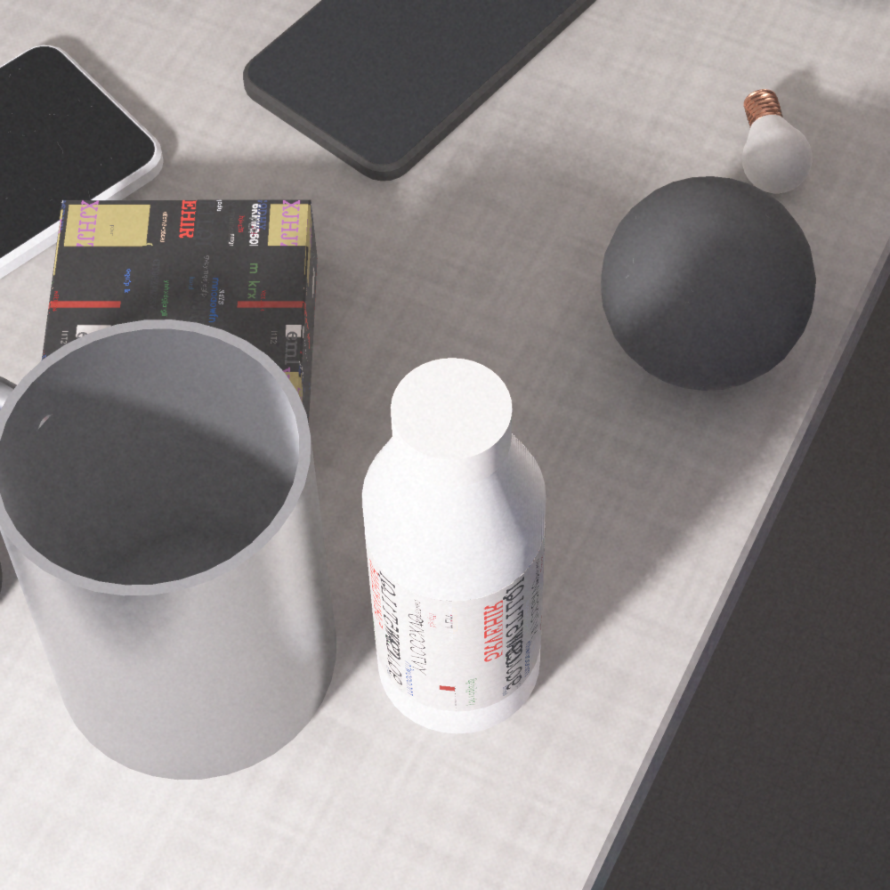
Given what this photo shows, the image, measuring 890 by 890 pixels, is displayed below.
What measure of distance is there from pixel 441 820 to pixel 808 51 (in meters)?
0.318

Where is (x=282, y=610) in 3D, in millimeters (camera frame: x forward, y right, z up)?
(603, -43, -44)

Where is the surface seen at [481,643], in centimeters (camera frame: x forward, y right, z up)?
(61.7, 1.0, -5.4)

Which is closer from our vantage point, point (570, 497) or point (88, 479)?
point (88, 479)

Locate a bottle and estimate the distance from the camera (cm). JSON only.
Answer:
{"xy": [456, 551], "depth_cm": 57.9}

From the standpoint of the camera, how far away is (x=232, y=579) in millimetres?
571

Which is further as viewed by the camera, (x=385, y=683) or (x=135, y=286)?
(x=135, y=286)

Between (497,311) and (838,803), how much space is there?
792mm

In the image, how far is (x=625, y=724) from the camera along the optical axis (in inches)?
26.17

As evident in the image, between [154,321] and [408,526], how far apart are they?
0.092 metres

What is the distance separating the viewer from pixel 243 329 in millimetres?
702

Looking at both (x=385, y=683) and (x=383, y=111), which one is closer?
(x=385, y=683)

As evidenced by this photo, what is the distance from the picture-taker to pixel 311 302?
2.396ft

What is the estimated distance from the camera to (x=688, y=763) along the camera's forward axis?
1.467 m

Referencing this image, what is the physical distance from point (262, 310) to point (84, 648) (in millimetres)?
150

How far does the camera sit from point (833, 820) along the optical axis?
1.444 meters

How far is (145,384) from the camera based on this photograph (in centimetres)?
62.8

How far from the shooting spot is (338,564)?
2.281ft
